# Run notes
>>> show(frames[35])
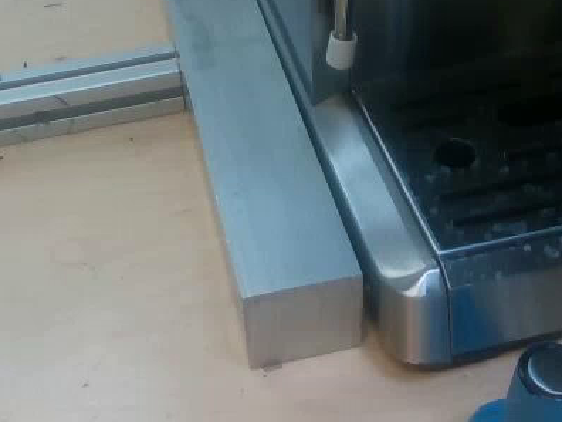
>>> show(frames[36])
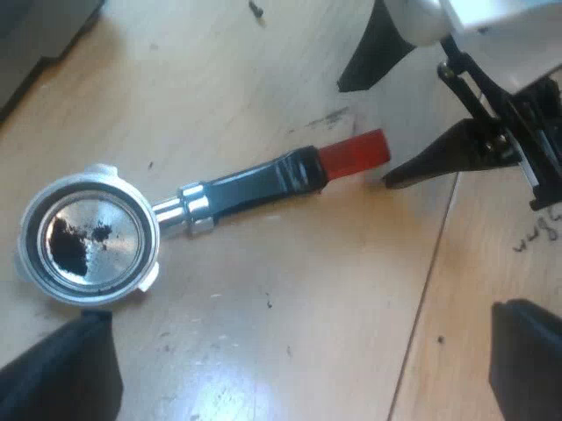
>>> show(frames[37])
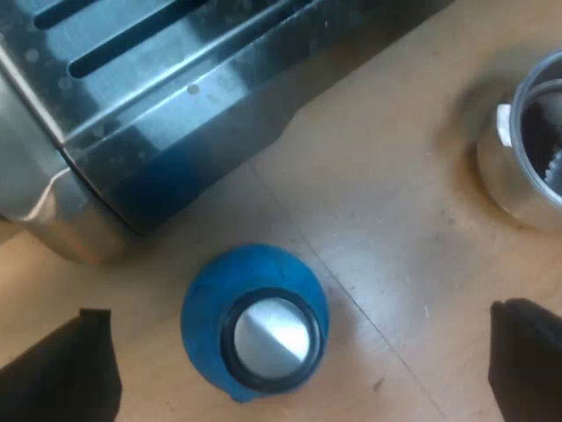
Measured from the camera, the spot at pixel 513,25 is 0.219m away.
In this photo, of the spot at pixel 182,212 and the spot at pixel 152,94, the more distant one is the spot at pixel 182,212.
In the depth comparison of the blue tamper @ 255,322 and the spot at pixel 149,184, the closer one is the blue tamper @ 255,322.
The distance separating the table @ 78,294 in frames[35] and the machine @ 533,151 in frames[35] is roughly 0.219m.
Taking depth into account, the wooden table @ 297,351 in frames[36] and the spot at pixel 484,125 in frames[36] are 0.147m apart.
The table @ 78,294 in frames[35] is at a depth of 0.410m.
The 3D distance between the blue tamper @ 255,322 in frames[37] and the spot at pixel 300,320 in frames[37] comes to 0.011m.
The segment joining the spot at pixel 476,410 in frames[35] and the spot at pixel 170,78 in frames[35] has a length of 0.243m.
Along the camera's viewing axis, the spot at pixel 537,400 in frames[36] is 0.103m out.
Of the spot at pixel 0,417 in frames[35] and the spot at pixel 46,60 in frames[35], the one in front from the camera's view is the spot at pixel 0,417 in frames[35].
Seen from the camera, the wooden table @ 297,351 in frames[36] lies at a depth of 0.281m.
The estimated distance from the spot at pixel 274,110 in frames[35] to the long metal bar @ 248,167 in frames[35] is 0.041m.
